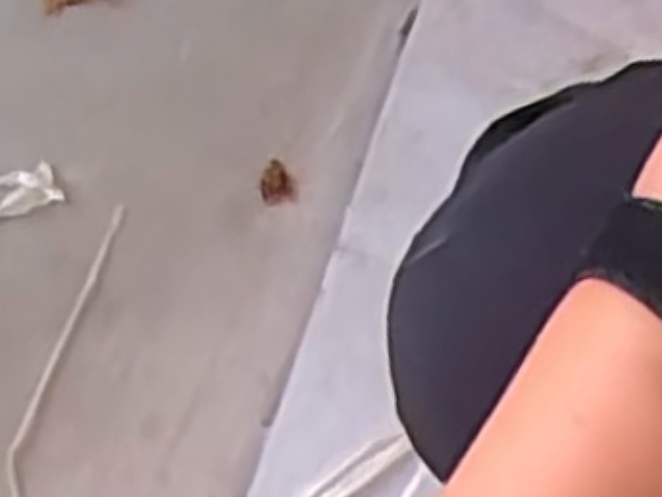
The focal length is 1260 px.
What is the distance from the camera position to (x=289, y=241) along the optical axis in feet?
2.66

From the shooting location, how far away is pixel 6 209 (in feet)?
2.75

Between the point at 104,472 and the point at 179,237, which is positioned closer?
the point at 104,472

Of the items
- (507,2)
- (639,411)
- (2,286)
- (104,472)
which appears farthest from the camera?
(507,2)

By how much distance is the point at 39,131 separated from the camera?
33.89 inches

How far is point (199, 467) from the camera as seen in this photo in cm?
73.4

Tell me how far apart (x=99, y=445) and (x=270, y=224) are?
0.18m

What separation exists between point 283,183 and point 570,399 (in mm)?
608

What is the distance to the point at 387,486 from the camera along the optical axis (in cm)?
70.0

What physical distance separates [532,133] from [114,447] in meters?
0.43

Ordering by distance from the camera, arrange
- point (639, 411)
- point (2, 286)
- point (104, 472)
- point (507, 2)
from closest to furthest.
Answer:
1. point (639, 411)
2. point (104, 472)
3. point (2, 286)
4. point (507, 2)

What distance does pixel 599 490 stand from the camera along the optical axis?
9.13 inches

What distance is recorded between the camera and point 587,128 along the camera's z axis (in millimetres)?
370

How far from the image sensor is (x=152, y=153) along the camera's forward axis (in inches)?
33.74

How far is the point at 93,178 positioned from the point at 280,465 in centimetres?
25.6

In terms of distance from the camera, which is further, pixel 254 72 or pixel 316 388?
pixel 254 72

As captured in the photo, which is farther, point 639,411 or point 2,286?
point 2,286

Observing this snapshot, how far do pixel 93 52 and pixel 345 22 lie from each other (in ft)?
0.62

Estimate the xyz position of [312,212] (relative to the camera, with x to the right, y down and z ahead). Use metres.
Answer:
(-0.012, -0.023, 0.834)

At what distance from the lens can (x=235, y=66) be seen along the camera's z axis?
0.88m

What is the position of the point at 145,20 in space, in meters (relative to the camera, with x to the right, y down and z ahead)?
(-0.133, -0.163, 0.914)

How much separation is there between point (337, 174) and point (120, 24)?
199 mm

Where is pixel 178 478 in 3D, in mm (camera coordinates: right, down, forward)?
(-88, 133, 730)
